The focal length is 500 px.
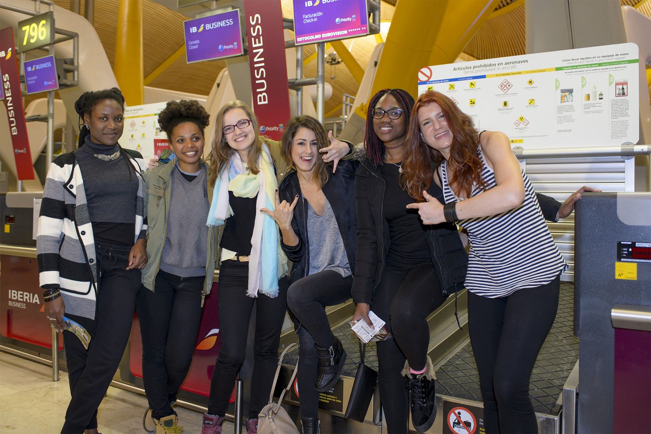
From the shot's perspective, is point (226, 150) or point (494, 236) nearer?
point (494, 236)

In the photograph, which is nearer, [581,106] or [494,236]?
[494,236]

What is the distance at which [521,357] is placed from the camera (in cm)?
189

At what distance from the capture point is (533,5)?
15.0 feet

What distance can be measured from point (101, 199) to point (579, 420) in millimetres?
2581

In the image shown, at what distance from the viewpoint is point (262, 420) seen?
268 cm

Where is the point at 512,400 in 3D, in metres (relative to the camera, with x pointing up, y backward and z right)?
(-0.70, -1.90, 0.71)

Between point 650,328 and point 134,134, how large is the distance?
599cm

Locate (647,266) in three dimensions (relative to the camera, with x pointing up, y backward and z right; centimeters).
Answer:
(-20, -202, 131)

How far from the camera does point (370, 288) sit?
7.97ft

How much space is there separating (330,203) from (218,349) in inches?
60.4

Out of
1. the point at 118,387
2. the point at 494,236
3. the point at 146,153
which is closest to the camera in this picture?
the point at 494,236

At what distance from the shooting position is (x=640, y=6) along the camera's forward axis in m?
17.1

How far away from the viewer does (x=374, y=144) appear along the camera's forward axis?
8.34 ft

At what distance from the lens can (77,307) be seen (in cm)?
264

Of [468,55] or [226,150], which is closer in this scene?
[226,150]

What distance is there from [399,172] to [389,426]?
1.23 meters

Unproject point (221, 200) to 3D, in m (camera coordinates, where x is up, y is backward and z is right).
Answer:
(0.09, -2.74, -0.57)

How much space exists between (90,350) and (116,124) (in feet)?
4.07

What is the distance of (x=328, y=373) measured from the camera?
2.47 meters

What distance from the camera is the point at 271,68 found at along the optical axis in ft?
14.5

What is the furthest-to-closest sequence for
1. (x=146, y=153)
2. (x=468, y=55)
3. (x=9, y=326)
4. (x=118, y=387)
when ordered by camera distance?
(x=468, y=55) > (x=146, y=153) > (x=9, y=326) > (x=118, y=387)

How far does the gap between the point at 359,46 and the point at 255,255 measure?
22775 mm
